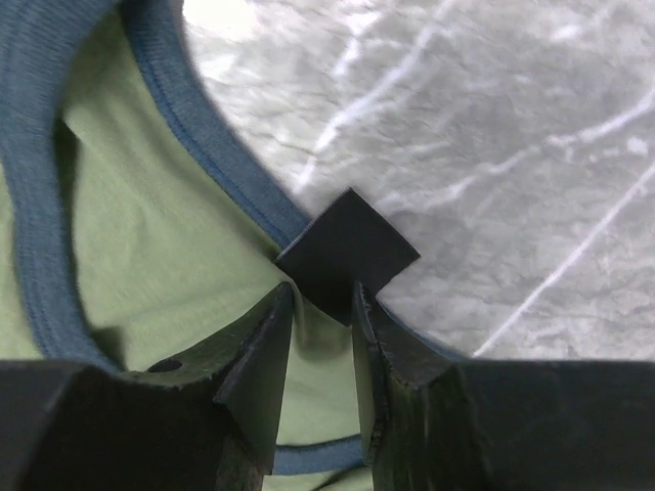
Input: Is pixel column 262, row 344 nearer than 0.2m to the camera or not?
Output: Yes
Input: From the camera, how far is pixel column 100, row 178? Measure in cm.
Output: 12.9cm
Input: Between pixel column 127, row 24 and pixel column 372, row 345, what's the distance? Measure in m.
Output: 0.111m
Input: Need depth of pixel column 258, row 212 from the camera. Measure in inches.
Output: 5.4in
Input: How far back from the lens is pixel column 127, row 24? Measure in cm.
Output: 11.3cm
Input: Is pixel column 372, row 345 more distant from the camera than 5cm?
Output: Yes
